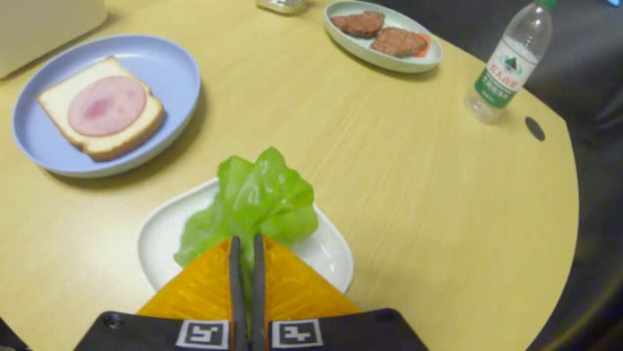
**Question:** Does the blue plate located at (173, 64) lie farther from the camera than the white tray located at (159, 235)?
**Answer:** Yes

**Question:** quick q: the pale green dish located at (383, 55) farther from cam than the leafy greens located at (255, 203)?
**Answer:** Yes

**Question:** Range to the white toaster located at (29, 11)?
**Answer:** Approx. 0.172 m

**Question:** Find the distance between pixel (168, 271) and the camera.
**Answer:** Approx. 0.182 m

